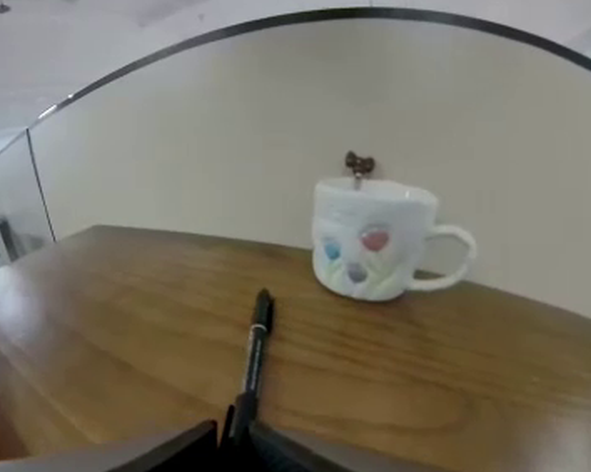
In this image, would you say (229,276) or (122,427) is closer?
(122,427)

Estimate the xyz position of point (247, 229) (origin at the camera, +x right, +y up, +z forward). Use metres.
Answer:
(-0.061, 0.010, 0.327)

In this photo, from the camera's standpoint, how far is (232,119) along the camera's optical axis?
0.293 m

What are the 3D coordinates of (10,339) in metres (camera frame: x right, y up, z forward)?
(-0.234, -0.073, 0.114)

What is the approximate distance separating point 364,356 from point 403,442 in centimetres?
6.0

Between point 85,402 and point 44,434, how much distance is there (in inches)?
1.18

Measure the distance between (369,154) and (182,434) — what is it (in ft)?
0.905

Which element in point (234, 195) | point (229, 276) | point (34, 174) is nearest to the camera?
point (229, 276)

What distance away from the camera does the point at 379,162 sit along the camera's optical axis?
0.860 ft

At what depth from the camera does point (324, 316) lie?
186mm

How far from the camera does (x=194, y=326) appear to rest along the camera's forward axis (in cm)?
16.2

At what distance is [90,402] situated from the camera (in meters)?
0.088

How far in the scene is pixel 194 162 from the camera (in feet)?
1.063

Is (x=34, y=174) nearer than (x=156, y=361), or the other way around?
(x=156, y=361)

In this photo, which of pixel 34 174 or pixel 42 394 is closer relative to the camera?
pixel 42 394

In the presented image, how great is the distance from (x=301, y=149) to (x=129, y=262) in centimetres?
23.7

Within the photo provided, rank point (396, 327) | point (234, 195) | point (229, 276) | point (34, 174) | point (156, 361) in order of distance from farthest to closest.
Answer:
point (34, 174)
point (234, 195)
point (229, 276)
point (396, 327)
point (156, 361)

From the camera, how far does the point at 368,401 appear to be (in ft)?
0.383

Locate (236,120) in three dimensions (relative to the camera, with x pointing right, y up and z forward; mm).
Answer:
(-65, 139, 293)

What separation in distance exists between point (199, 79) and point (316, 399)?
35.7 centimetres

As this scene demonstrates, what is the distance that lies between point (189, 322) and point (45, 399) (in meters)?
0.111

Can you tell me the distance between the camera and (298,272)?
25.1 cm

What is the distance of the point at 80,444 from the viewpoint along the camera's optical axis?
0.212 feet
